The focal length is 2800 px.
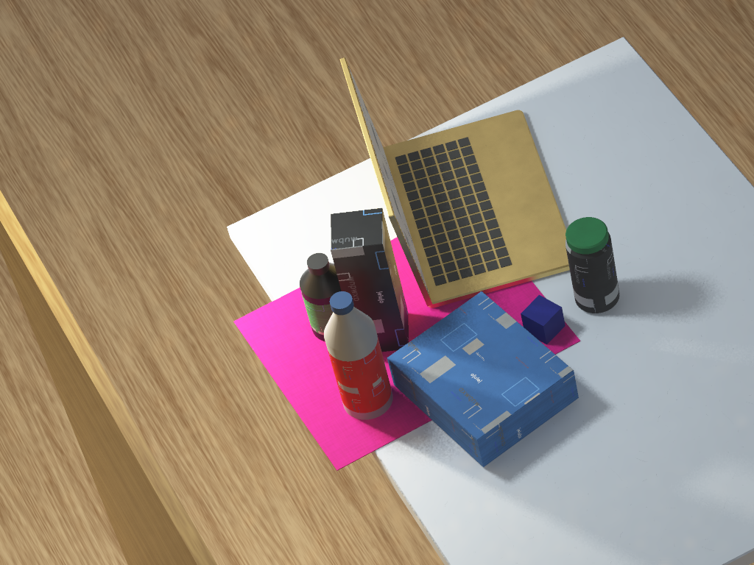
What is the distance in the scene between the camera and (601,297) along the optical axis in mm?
3813

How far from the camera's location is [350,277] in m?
3.74

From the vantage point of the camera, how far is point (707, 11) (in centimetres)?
540.5

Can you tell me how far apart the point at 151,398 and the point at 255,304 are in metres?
0.27

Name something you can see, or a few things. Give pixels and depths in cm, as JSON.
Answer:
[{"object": "cube", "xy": [543, 319], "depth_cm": 379.8}, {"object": "laptop", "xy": [468, 204], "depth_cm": 399.8}]

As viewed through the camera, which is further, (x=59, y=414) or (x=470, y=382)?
(x=59, y=414)

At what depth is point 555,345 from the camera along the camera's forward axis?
12.524ft

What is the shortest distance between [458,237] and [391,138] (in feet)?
4.54

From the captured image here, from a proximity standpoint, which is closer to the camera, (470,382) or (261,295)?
(470,382)

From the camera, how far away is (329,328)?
3.68 meters

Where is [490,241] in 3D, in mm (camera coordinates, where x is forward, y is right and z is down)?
(3944, 159, -58)

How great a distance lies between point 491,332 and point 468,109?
1618 mm

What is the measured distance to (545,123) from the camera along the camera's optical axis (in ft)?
13.44

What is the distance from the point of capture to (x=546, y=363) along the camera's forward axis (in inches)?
146.51

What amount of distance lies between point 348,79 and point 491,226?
0.954 feet

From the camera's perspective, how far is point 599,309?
12.566ft

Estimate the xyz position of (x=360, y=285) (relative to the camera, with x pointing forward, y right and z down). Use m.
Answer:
(3.754, -0.022, 0.003)

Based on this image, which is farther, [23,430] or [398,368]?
[23,430]
